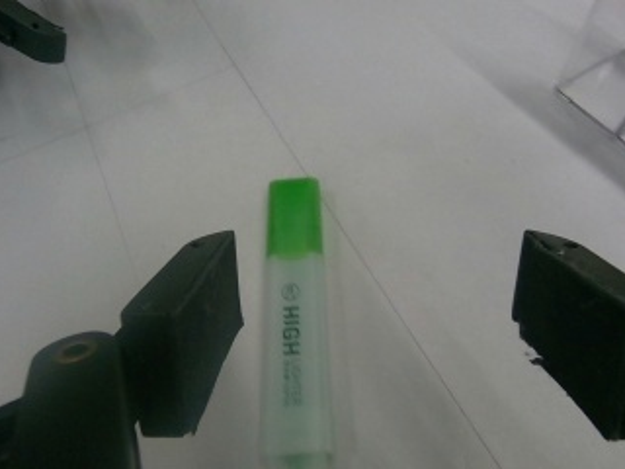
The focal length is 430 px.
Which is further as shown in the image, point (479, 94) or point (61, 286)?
point (479, 94)

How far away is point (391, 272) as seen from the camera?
0.592 feet

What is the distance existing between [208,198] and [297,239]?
0.196 feet

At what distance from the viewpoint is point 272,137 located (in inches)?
8.91

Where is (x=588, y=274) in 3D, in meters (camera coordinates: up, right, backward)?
(-0.007, 0.051, -0.074)

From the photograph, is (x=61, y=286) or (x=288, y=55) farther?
(x=288, y=55)

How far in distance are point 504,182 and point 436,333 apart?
0.082 meters

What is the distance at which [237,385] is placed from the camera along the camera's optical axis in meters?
0.166

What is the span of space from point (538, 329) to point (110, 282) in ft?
0.578

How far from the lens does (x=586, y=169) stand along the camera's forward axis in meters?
0.193

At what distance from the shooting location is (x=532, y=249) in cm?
8.8

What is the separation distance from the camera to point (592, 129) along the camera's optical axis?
20.4 centimetres

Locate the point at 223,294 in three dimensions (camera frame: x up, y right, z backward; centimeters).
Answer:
(-1.3, -1.8, -9.0)

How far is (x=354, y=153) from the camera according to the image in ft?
0.704

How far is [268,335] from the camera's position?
16.0cm

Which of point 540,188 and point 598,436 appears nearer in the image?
point 598,436

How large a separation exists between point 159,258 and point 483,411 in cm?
15.1

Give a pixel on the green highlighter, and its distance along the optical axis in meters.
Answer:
(295, 313), 0.162 meters
